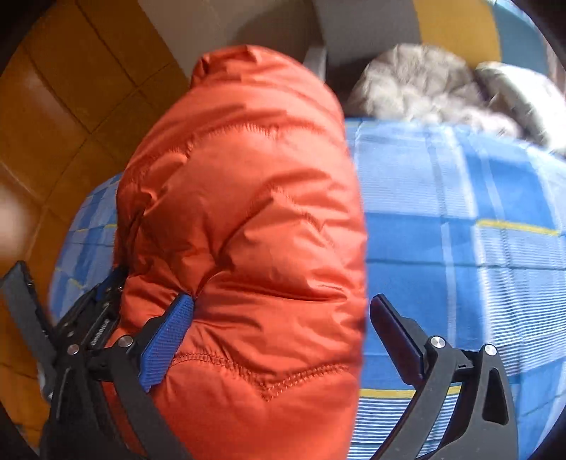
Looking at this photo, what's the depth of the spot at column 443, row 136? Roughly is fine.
around 0.21 metres
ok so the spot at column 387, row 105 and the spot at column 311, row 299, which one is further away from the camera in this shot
the spot at column 387, row 105
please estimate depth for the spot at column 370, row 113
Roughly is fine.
around 0.41 metres
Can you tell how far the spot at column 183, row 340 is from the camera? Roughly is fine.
around 0.09 metres
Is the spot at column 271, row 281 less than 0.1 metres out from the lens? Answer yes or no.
yes
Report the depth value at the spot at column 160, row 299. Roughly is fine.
around 0.10 metres
